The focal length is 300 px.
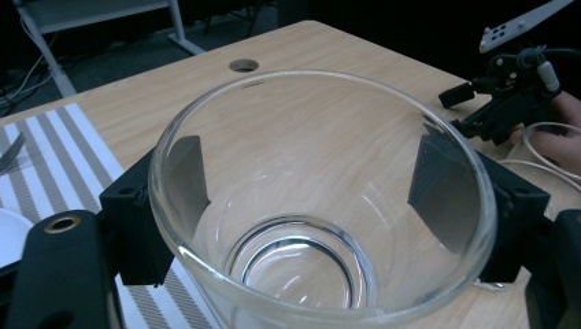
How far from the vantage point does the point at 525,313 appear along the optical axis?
0.226 metres

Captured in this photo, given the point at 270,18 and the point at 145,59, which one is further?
the point at 270,18

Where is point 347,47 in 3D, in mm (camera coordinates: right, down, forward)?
(107, -222, 562)

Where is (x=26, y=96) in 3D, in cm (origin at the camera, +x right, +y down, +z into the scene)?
(-140.2, -36.2, 156.7)

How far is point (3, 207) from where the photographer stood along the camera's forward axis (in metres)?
0.285

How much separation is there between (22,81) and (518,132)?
88.87 inches

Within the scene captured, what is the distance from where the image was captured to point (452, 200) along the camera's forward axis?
0.282 ft

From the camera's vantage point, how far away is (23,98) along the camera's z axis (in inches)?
61.45

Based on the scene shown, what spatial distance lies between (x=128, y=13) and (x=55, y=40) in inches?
19.51

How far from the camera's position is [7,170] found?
31.8cm

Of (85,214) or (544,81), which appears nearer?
(85,214)

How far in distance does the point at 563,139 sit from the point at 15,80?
7.667 ft

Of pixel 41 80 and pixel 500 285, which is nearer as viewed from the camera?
pixel 500 285

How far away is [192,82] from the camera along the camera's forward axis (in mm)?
457

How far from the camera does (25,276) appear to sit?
0.053 meters

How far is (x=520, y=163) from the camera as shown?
0.237m

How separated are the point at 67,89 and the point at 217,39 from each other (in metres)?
0.951

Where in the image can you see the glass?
(322,206)
